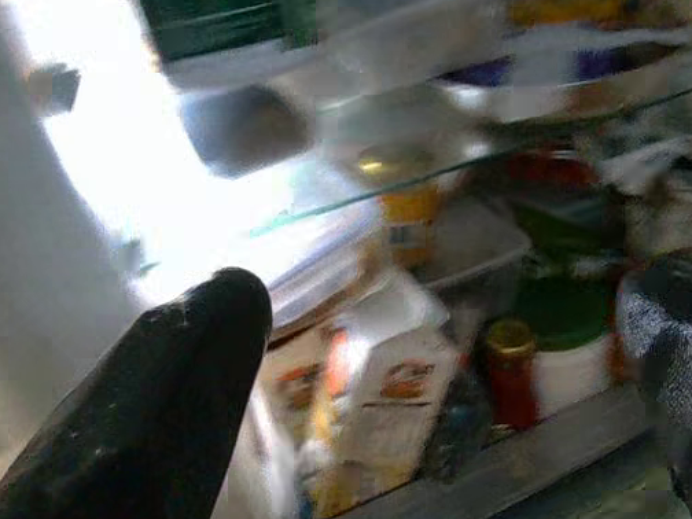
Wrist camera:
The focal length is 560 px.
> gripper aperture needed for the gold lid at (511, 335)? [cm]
3.6 cm
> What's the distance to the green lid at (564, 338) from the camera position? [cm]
45.4 cm
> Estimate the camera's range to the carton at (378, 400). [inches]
15.0 in
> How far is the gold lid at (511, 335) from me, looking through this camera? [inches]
17.2 in
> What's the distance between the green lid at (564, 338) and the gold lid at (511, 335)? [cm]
5.0 cm
